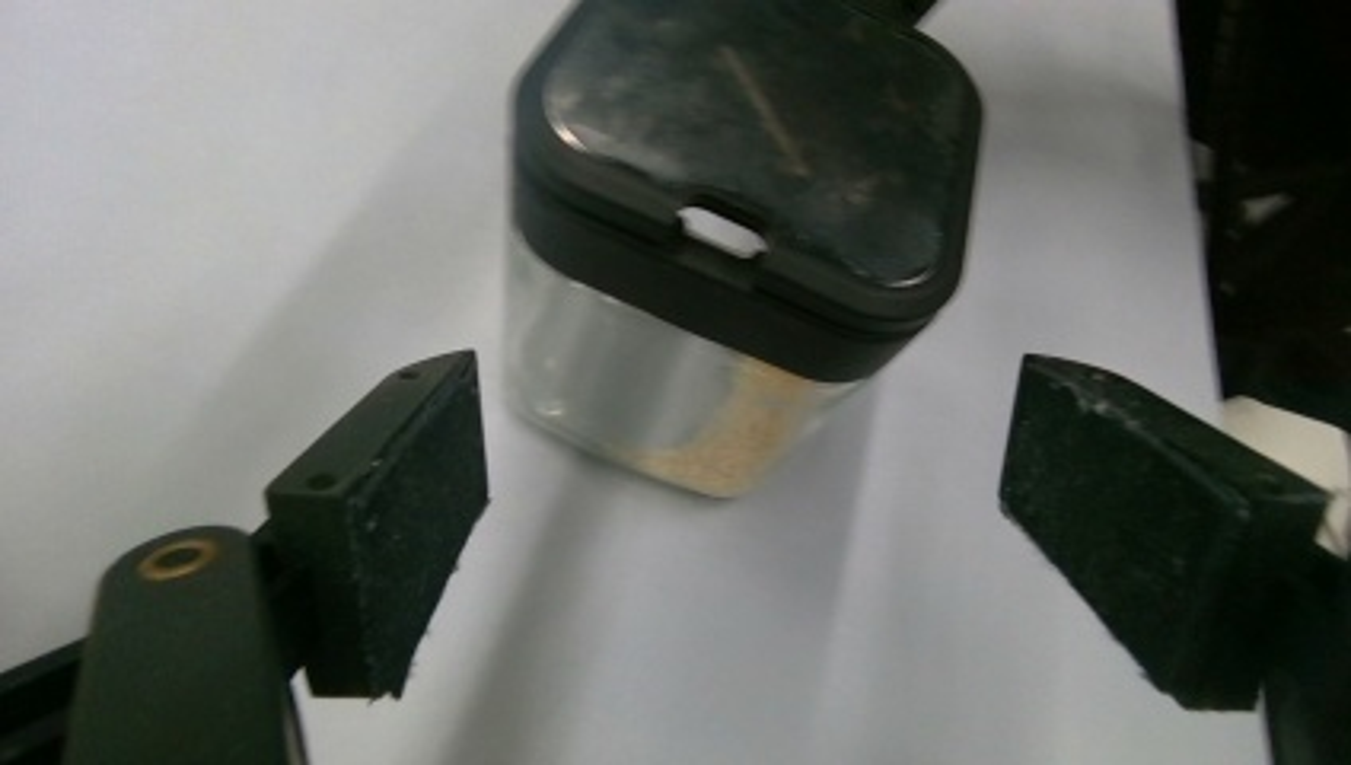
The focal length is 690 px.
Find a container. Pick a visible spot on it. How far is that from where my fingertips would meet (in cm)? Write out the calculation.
Where the fingertips would meet: at (737, 395), depth ≈ 11.2 cm
Container: at (744, 145), depth ≈ 10.9 cm
Forward = object depth - fingertip depth = 10.9 - 11.2 = -0.3 cm
Right of the fingertips ≈ 0.1 cm
Down from the fingertips ≈ -3.9 cm
Total distance = √(forward² + right² + down²) = √((-0.3)² + 0.1² + (-3.9)²) = 3.9 cm
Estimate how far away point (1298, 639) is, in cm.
6.2
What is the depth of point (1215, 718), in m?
0.181
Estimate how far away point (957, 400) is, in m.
0.208
